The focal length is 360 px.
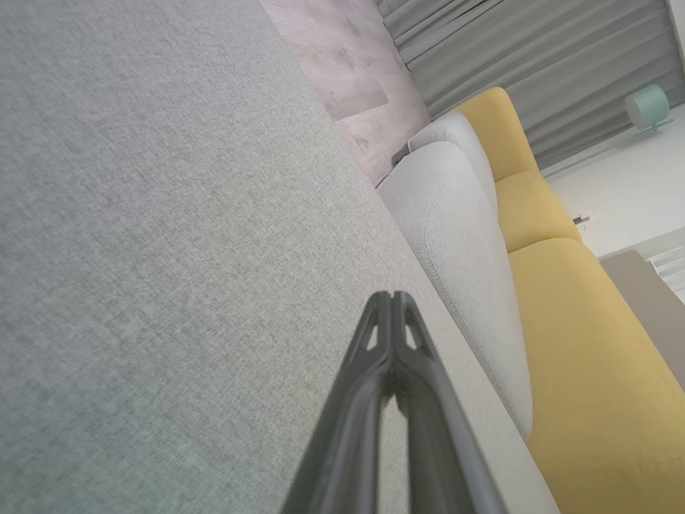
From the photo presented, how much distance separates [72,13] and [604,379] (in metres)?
1.071

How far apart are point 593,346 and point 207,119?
108.5cm

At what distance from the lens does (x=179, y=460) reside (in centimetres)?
12.5

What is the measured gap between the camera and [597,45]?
111.81 inches

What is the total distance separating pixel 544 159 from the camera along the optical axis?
3.348 metres

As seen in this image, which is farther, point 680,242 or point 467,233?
point 680,242

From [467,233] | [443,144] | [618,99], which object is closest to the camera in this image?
[467,233]

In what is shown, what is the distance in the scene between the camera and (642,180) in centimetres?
211.3

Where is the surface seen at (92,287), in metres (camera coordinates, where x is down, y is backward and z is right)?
(0.010, -0.127, -0.081)

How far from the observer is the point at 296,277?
0.677 feet

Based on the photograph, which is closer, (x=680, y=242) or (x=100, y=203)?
(x=100, y=203)

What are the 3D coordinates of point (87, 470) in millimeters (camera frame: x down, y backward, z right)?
(61, -107, -73)

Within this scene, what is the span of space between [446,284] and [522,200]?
1760 mm

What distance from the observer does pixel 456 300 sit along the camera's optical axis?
2.033 ft

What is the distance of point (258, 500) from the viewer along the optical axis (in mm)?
140

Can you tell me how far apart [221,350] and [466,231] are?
72.3cm

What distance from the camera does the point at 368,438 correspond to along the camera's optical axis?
6.3 cm

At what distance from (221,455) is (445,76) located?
3.776 meters

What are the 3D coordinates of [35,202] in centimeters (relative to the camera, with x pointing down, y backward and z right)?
(-1.7, -12.4, -9.7)

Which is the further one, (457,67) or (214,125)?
(457,67)

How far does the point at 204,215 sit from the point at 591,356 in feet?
3.477

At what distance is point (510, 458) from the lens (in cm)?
38.8

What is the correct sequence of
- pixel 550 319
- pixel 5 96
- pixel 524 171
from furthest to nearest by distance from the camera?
1. pixel 524 171
2. pixel 550 319
3. pixel 5 96
